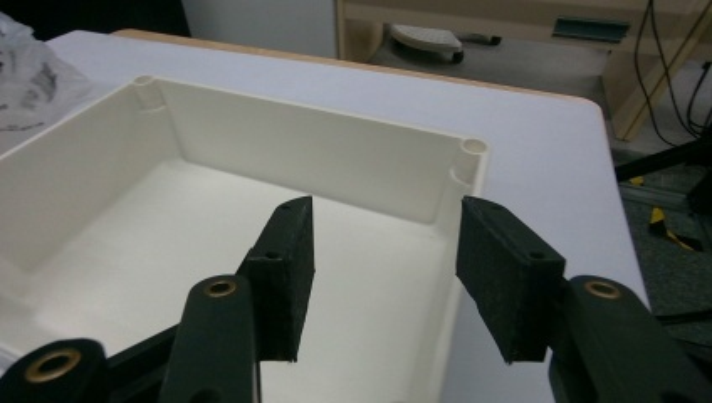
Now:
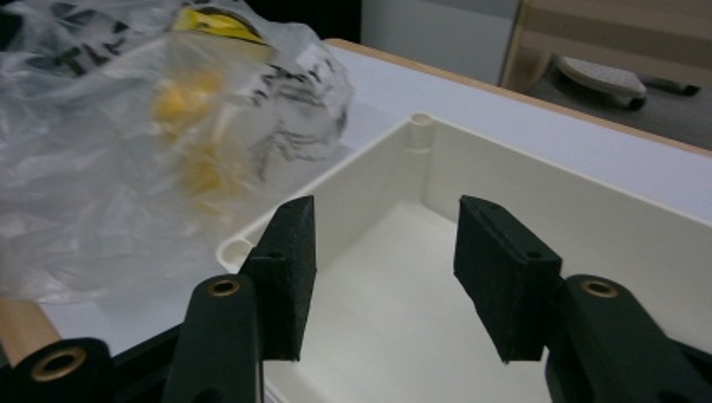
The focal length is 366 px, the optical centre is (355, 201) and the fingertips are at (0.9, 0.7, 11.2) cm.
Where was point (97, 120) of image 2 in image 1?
out of view
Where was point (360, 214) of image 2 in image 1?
[104, 178]
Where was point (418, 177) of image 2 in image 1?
[168, 135]
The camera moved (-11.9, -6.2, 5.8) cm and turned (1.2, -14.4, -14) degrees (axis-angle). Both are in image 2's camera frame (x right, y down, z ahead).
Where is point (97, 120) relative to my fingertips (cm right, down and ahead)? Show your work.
Match in image 1: out of view, so can't triangulate
Depth by eye ≈ 22.1 cm
Right of the camera = (x - centre x) · depth / focal length = (97 - 355) · 22.1 / 366 = -15.6 cm
Down from the camera = (y - centre y) · depth / focal length = (120 - 201) · 22.1 / 366 = -4.9 cm
Offset = (right, down, depth) - fingertips = (-15.6, -4.9, 22.1) - (0.9, 0.7, 11.2) = (-16.5, -5.6, 10.9) cm
Would the fingertips close on that exact spot? no
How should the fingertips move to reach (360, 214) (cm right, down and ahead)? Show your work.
Match in image 1: (104, 178)
Lens distortion: small
Corrected for the turn = (104, 178) rotated by (-1.2, 14.4, 14) degrees = (231, 146)
Shift in x = 231 - 360 = -129 px
Pixels from centre = 231 - 355 = -124 px
Depth = (focal length · move right - pixels from centre · move ahead) / shift = (366 · (-11.9) - (-124) · 5.8) / (-129) = (-4355.4 - (-719.2)) / (-129) = -3636.2 / (-129) = 28.2 cm
Right of the camera = (x - centre x) · depth / focal length = (360 - 355) · 28.2 / 366 = 0.4 cm
Down from the camera = (y - centre y) · depth / focal length = (214 - 201) · 28.2 / 366 = 1.0 cm
Offset = (right, down, depth) - fingertips = (0.4, 1.0, 28.2) - (0.9, 0.7, 11.2) = (-0.5, 0.3, 17.0) cm
Would the fingertips close on that exact spot? no
